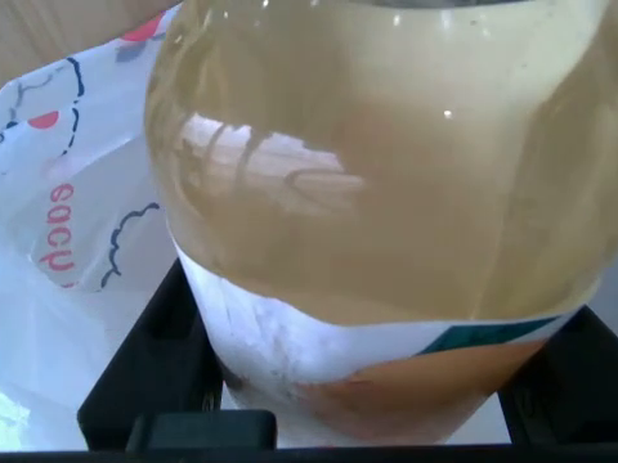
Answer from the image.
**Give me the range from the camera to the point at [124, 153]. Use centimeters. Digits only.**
19.5

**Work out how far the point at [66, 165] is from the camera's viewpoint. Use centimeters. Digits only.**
18.0

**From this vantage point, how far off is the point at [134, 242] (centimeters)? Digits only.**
24.1

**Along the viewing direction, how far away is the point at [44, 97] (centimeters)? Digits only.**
16.2

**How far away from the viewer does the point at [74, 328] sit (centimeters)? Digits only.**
19.6

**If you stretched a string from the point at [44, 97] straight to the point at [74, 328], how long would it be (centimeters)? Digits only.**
10.4

